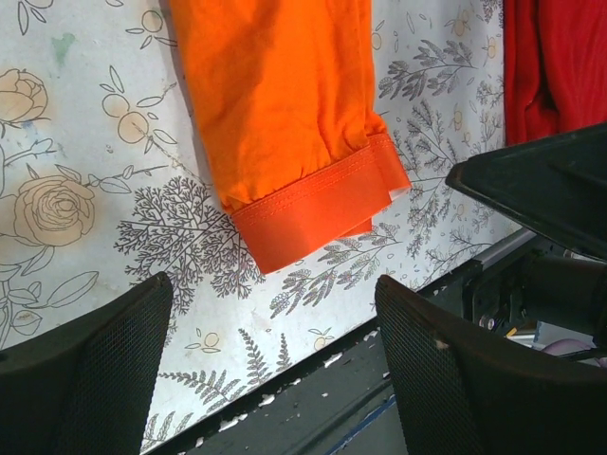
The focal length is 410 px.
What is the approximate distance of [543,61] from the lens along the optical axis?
1.059 ft

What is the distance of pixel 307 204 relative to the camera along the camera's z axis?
177 millimetres

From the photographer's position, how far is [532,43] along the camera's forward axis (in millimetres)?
321

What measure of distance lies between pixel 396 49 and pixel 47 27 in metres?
0.189

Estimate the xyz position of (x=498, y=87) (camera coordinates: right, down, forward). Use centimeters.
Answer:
(15.5, -11.2, 33.4)

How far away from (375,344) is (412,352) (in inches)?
6.64

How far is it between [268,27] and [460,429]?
0.490ft

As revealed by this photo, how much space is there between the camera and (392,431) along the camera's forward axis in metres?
0.296

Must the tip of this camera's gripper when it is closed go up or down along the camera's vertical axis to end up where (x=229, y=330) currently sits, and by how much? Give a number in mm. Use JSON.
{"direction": "down", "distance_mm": 30}

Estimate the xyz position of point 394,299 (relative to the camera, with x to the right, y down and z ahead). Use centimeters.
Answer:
(2.8, 2.2, 12.8)

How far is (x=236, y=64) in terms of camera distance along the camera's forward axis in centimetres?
15.7

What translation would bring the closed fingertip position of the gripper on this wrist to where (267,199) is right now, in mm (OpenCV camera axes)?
(-4, -32, 21)

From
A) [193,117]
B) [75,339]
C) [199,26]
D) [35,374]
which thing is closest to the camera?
[35,374]

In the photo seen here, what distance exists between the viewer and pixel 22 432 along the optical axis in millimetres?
61

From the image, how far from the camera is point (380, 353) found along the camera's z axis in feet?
0.910

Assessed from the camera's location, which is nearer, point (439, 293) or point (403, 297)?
point (403, 297)

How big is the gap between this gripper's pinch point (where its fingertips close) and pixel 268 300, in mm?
65

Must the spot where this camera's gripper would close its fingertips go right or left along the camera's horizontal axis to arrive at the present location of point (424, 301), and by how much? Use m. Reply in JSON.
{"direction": "right", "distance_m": 0.044}

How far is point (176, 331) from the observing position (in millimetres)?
180

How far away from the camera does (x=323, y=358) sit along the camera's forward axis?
0.245 m

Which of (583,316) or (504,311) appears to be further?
(504,311)

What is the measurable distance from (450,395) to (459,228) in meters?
0.255

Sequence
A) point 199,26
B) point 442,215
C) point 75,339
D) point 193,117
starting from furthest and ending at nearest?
point 442,215 > point 193,117 > point 199,26 > point 75,339

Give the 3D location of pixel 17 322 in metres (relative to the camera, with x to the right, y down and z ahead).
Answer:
(-0.103, 0.034, 0.139)

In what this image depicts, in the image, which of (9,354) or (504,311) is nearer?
(9,354)

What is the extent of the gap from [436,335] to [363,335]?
17.7cm

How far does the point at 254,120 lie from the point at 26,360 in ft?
0.388
